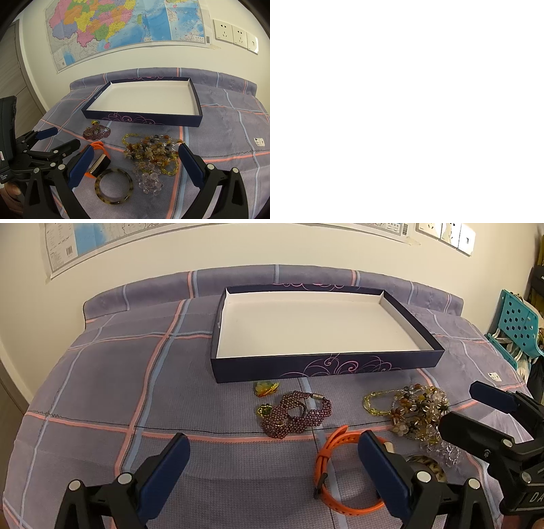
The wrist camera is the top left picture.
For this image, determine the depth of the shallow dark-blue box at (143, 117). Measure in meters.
0.209 m, roughly.
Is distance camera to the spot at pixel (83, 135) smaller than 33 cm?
Yes.
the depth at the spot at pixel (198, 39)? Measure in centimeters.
24.5 cm.
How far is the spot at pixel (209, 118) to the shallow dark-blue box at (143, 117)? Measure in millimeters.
Just about 153 mm.
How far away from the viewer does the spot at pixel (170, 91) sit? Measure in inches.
The camera is 11.7 in from the spot at pixel (170, 91).
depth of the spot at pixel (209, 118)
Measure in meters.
Somewhere near 0.191 m.
